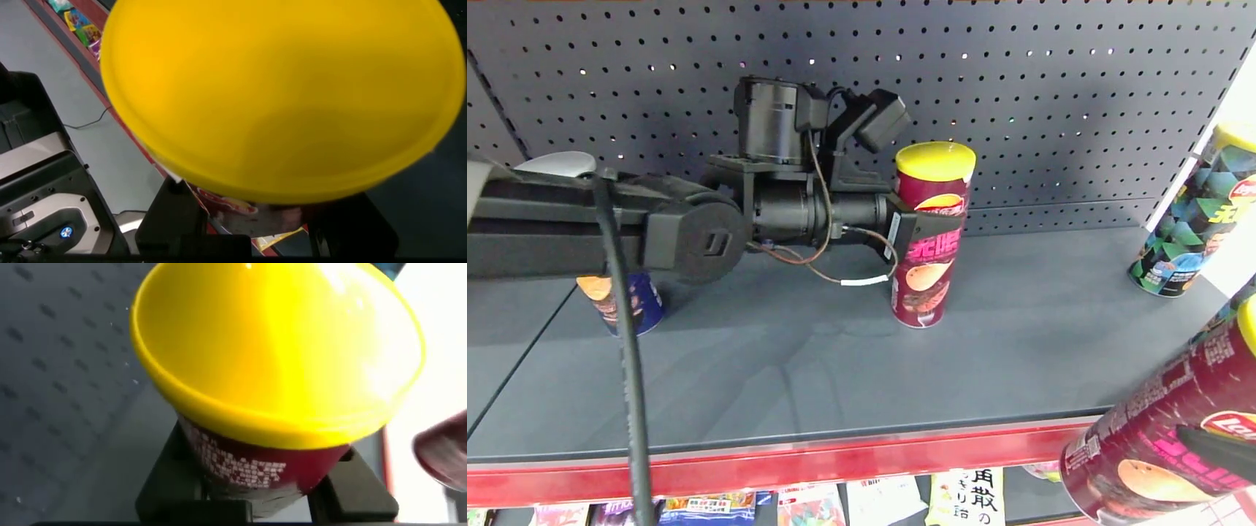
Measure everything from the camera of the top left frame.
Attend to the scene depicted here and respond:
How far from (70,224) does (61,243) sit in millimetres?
29

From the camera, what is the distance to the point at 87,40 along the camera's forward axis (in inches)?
38.45

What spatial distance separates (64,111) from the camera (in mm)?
1388

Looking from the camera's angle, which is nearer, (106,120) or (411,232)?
(411,232)

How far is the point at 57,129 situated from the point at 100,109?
1.026m

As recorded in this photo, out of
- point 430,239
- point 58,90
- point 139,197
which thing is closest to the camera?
point 430,239

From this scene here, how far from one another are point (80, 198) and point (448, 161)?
0.519m

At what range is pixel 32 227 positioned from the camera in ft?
1.250

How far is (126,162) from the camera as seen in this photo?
123.6cm

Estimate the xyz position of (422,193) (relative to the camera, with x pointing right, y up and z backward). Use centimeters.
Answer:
(19.0, -5.9, -23.6)

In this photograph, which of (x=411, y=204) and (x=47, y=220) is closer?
(x=411, y=204)

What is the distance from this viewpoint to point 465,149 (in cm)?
26.5

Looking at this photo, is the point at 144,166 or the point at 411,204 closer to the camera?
the point at 411,204

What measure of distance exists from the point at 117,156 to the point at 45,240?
92.4 centimetres

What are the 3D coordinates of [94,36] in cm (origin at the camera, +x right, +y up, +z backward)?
(-55.5, 39.3, -96.7)

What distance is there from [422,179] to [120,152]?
128.1cm

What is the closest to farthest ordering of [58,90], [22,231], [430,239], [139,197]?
1. [430,239]
2. [22,231]
3. [139,197]
4. [58,90]

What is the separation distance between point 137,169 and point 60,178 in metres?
0.814

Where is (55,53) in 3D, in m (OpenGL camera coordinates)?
(-1.189, 0.548, -1.617)

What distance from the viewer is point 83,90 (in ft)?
4.771

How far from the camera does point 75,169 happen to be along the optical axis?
43.5 centimetres

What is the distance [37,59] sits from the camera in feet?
5.194

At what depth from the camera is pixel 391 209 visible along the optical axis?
0.747ft
